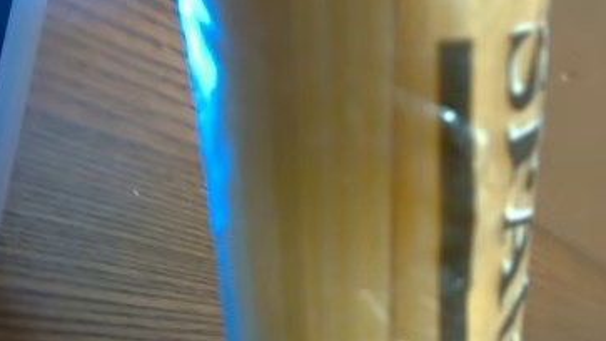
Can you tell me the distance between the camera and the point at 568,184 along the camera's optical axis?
39.8 cm

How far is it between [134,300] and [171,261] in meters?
0.020

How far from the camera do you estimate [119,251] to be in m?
0.211

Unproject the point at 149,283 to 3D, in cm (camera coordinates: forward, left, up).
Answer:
(21.4, 5.6, -4.2)

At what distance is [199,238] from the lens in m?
0.233

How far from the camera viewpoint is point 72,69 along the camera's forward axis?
0.710 feet

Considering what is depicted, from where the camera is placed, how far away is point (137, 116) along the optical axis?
0.751 feet

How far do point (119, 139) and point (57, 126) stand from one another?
0.87 inches

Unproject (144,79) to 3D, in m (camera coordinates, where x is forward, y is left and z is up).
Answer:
(0.235, 0.064, 0.038)

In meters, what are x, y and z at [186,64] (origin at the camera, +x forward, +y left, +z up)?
(0.250, 0.051, 0.047)

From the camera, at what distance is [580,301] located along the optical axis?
0.474m

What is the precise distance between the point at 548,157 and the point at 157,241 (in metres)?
0.274

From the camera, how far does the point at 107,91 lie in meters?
0.223

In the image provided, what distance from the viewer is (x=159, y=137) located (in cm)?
23.3

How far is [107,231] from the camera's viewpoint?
209 mm

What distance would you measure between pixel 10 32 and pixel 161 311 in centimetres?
11.9
